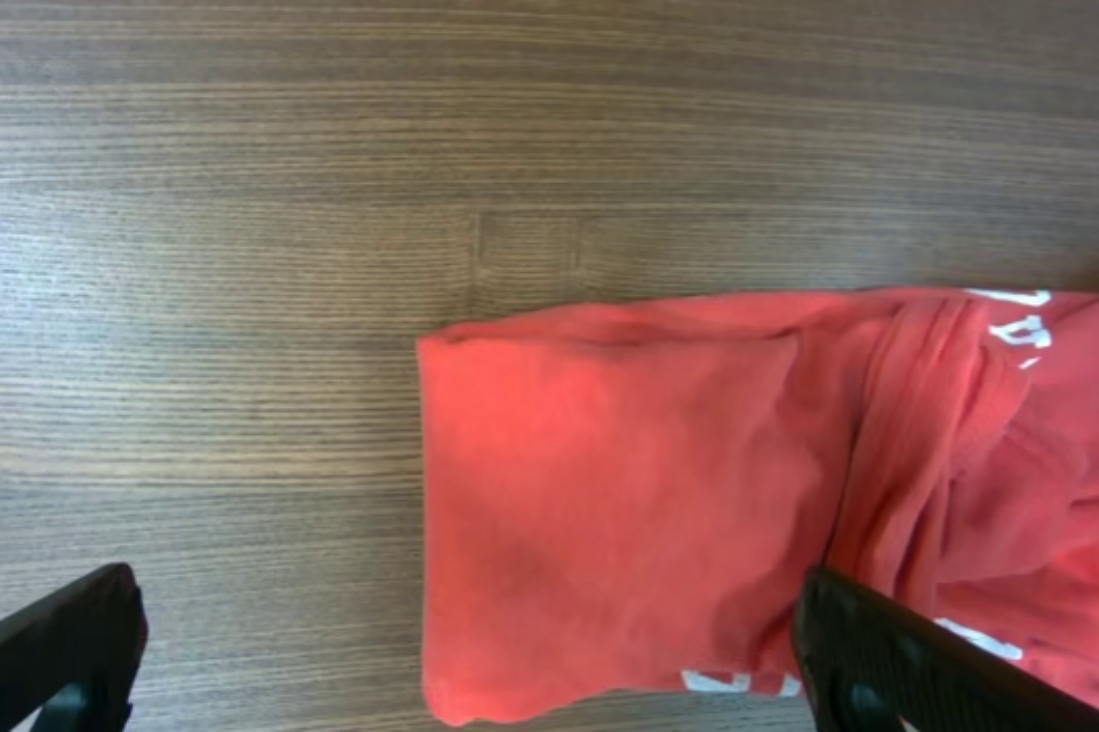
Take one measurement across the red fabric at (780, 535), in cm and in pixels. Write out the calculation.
Physical size ≈ 14.5 cm
Opposite edges: (774, 294), (784, 678)
Size in pixels = √((784 - 774)² + (678 - 294)²) = 384 px
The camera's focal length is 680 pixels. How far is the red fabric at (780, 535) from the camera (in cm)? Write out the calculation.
Distance from the camera = focal length · physical size / size in pixels = 680 · 14.5 / 384 = 25.7 cm
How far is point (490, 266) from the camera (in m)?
0.243
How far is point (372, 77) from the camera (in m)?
0.235
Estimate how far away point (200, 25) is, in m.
0.226
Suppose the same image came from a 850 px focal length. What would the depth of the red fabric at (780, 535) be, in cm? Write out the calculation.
Distance from the camera = focal length · physical size / size in pixels = 850 · 14.5 / 384 = 32.1 cm
